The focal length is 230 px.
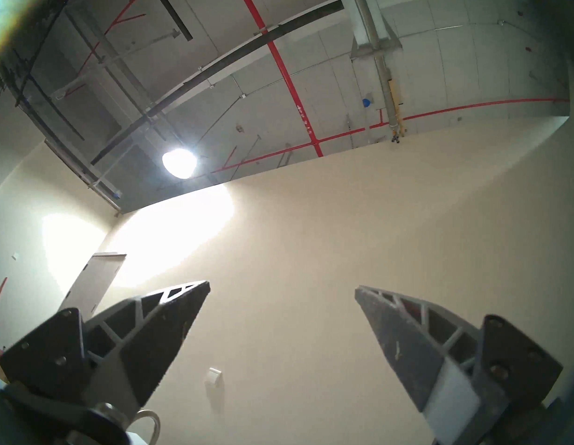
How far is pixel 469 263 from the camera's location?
84.6 cm

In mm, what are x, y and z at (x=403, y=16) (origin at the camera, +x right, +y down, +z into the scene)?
(1687, -2953, 2630)

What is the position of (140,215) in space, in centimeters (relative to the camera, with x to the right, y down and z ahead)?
(-214.5, -9.8, 314.2)

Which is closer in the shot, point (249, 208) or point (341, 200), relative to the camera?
point (341, 200)

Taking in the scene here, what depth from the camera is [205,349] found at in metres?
1.170

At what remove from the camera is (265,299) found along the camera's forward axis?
1.210 m

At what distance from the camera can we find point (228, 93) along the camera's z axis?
413.7 cm

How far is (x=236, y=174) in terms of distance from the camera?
5441 mm

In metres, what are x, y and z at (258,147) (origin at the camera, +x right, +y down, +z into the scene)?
(-0.597, -1.632, 4.838)

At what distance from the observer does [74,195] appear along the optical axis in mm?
3086

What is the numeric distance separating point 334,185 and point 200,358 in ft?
4.415

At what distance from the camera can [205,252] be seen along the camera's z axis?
5.774 feet

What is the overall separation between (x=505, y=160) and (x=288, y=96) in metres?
3.714

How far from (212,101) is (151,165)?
196.4 cm

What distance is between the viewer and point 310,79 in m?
3.737

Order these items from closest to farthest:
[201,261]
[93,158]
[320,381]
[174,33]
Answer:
[320,381]
[201,261]
[174,33]
[93,158]

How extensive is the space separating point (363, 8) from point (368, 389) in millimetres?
1897

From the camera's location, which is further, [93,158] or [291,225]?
[93,158]

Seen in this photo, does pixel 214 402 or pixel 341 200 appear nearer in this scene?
pixel 214 402

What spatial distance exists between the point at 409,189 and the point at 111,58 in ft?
15.788

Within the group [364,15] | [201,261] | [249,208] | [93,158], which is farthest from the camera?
[93,158]

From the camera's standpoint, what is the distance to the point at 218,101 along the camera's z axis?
427.4 cm

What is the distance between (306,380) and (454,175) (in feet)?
4.163
